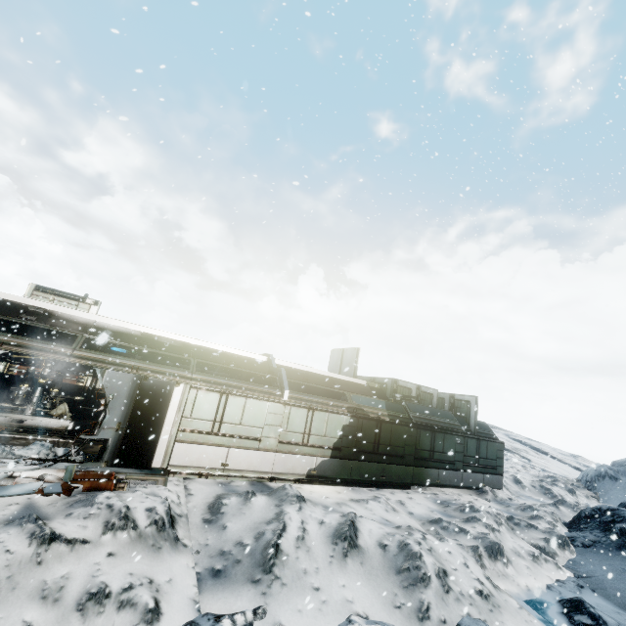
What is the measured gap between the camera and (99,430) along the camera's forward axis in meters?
8.98

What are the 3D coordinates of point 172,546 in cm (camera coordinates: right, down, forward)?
(-310, 516, 692)

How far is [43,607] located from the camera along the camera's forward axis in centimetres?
487

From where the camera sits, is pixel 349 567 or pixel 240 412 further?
pixel 240 412

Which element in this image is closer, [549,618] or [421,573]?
[421,573]

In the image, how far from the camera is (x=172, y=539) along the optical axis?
7047 millimetres

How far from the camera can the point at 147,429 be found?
10016 mm

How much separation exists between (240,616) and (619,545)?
51.8 ft

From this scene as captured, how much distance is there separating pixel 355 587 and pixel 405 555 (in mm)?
1798

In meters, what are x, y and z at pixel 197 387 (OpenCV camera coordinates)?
(-3.98, 2.57, 10.76)

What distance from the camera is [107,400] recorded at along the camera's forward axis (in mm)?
9109

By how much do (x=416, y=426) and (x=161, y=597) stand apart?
12.4m

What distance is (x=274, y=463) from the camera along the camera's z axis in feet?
38.4

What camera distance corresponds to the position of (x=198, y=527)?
7.98 metres

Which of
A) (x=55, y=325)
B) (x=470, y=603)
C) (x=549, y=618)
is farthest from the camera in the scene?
(x=55, y=325)

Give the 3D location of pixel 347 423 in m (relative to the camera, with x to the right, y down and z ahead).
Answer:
(1.49, 4.73, 13.46)

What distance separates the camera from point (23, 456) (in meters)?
8.63

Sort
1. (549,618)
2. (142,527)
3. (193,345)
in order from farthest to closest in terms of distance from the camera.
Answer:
(193,345) > (549,618) > (142,527)

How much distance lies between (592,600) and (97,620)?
13.3 m

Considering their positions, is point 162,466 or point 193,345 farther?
point 193,345

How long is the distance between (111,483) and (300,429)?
6.42 metres

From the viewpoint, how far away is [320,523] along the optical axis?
8664mm

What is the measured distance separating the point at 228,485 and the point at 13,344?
301 inches
